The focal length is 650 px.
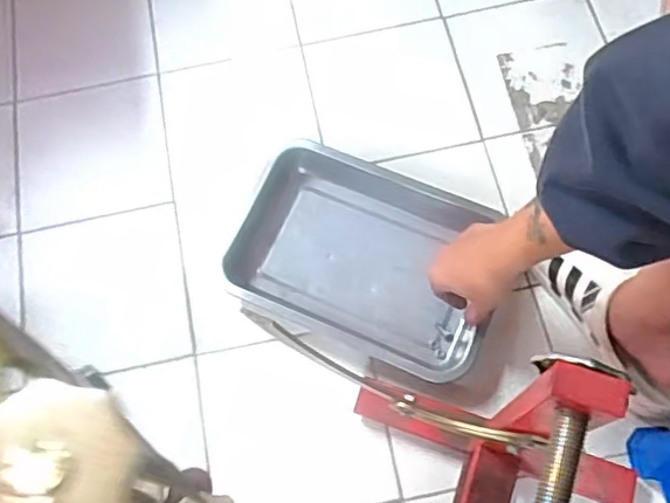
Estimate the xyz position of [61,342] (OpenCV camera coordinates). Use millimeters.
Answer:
(-335, 111, 800)

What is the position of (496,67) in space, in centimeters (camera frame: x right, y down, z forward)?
(22.1, -25.3, 89.7)

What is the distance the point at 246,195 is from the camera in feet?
2.79

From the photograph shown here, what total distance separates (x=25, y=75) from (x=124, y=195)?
0.944 ft

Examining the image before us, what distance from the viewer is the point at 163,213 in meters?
0.87

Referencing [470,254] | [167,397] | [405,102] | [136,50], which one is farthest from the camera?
[136,50]

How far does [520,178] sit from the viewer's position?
32.58 inches

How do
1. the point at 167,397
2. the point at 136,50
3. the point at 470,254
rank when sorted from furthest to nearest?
the point at 136,50
the point at 167,397
the point at 470,254

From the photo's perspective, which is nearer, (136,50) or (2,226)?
(2,226)

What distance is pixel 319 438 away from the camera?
2.433 feet

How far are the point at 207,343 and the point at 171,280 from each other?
101 millimetres

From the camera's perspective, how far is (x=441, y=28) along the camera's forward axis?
927 mm

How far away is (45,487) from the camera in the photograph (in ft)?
0.38

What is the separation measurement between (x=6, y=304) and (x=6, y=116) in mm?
320

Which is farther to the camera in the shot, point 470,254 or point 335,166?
point 335,166

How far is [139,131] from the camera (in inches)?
36.63

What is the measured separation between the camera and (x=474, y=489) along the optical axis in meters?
0.60

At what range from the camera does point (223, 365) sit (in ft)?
2.55

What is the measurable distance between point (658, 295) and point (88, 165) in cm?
73.9

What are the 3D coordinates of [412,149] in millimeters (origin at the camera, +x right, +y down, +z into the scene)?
(102, -136, 867)

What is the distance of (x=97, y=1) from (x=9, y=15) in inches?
5.69

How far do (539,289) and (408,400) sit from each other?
322 mm
